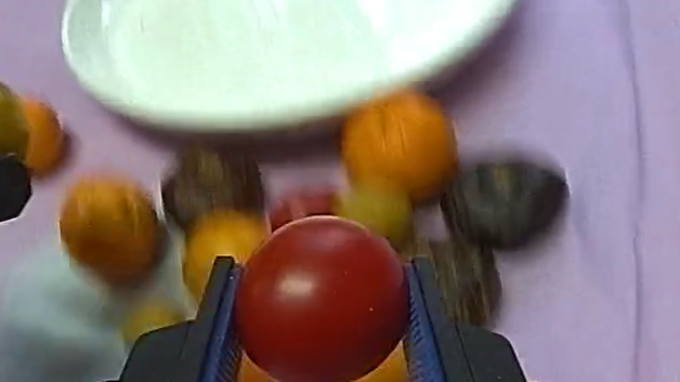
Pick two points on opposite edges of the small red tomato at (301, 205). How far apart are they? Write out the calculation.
Physical size ~ 2.6 cm
Edges: (268, 214), (336, 196)
Size in pixels = sqrt((336 - 268)**2 + (214 - 196)**2) = 70 px
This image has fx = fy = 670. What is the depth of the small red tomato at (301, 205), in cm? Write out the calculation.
Distance = focal length * physical size / size in pixels = 670 * 2.6 / 70 = 24.9 cm
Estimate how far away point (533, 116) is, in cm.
28.7
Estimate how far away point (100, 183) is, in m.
0.25
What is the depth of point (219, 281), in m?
0.11
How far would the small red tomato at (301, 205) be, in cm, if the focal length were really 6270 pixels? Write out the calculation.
Distance = focal length * physical size / size in pixels = 6270 * 2.6 / 70 = 232.9 cm
